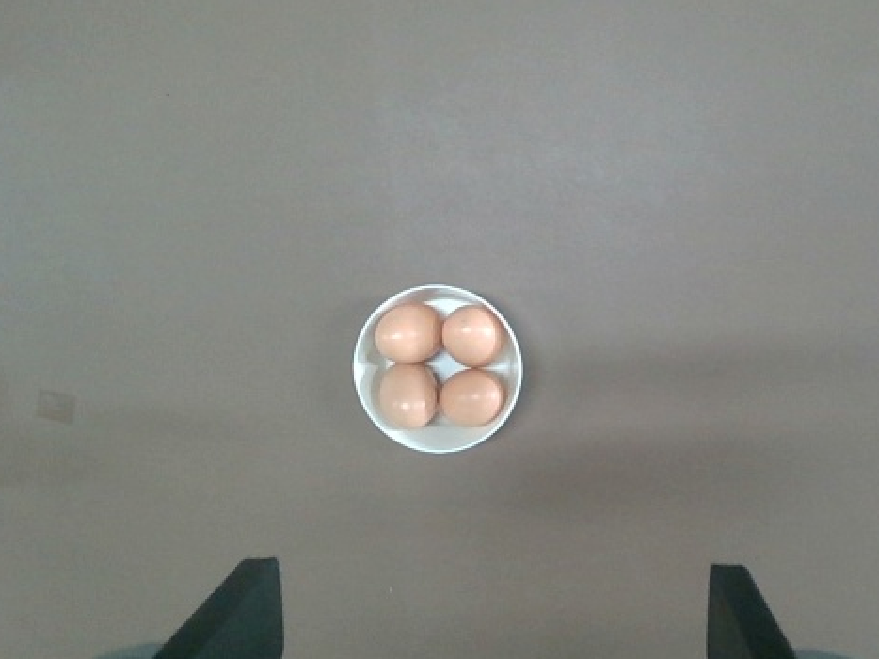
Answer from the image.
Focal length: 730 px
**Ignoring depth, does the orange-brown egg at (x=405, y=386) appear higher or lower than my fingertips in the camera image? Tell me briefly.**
The orange-brown egg at (x=405, y=386) is higher in the camera image.

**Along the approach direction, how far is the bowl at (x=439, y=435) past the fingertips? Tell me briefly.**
Close to 0.360m.

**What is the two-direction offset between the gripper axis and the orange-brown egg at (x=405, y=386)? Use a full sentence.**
It's 0.088m to the left and 0.031m down in the gripper's frame.

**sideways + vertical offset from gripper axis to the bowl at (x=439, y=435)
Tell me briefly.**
Move 0.066m to the left and 0.069m down.

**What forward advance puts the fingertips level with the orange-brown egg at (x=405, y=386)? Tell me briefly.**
0.351m from the fingertips.

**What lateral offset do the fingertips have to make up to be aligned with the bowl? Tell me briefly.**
Just about 0.066m to the left.

